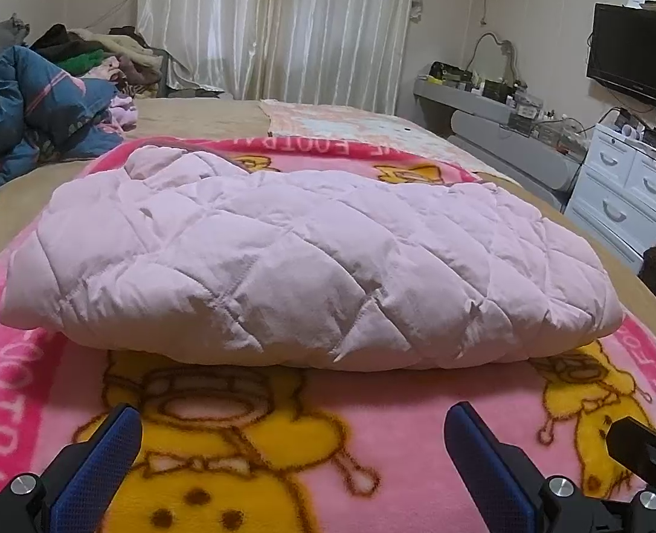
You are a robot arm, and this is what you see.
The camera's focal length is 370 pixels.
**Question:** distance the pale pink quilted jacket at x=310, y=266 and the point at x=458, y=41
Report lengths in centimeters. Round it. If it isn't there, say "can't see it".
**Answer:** 340

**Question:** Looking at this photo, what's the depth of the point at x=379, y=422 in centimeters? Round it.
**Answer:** 25

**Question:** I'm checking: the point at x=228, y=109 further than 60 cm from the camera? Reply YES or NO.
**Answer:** YES

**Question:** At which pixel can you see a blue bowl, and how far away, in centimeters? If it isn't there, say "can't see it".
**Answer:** can't see it

